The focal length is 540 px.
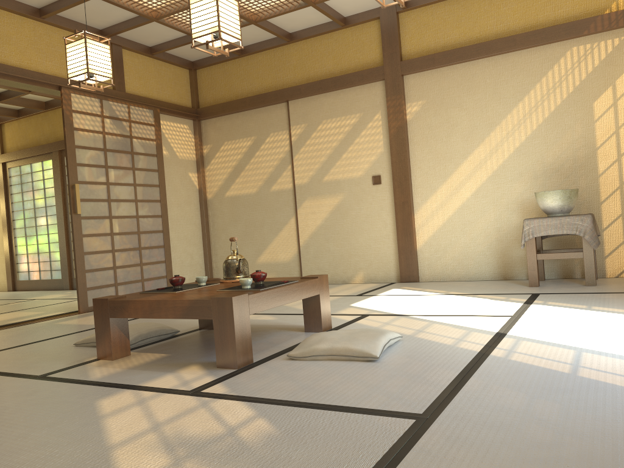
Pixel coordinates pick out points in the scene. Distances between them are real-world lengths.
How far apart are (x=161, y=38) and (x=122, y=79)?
2.21 ft

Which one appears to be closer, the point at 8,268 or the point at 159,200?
the point at 159,200

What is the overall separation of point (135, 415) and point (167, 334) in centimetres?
164

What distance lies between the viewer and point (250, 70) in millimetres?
6780

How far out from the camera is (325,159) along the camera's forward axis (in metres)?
6.33

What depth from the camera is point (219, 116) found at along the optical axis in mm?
7042

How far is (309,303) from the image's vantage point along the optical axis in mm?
3394

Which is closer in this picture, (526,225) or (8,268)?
(526,225)

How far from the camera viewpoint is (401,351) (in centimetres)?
269

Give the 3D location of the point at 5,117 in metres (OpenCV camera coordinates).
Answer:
(-5.20, -1.97, 9.17)

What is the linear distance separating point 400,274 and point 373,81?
214 cm

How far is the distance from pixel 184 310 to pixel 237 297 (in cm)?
32

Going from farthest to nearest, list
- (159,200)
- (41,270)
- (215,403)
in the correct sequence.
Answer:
(41,270), (159,200), (215,403)

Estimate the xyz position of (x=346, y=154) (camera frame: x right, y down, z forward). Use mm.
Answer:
(395, -912, 6198)

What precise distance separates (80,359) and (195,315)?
36.2 inches

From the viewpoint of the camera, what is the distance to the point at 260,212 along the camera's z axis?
6.84 m

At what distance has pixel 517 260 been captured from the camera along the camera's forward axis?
534cm

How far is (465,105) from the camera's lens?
5.51 metres

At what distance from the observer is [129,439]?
5.83ft

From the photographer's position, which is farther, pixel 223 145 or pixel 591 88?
pixel 223 145

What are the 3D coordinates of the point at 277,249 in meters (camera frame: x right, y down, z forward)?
(-0.43, 0.19, 6.74)

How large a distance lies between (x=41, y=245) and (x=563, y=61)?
8113 millimetres

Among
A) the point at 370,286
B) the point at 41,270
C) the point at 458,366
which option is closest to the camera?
the point at 458,366
